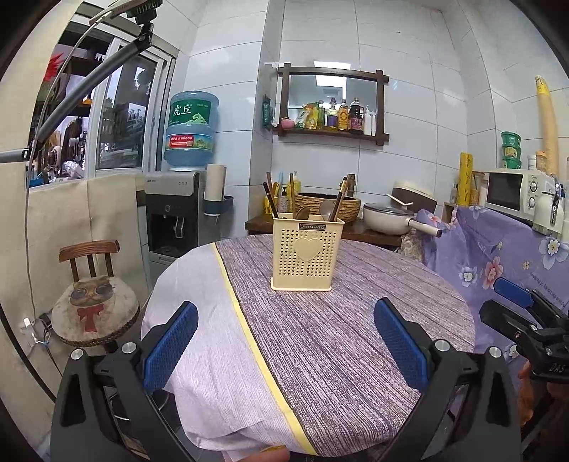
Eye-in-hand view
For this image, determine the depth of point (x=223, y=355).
26.0 cm

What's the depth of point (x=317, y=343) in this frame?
30.2 cm

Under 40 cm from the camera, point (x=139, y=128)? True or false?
false

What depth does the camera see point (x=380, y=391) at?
20.5 cm

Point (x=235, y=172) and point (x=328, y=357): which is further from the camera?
point (x=235, y=172)

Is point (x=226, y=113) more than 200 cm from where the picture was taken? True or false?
false

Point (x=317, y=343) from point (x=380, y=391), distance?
12.4 cm

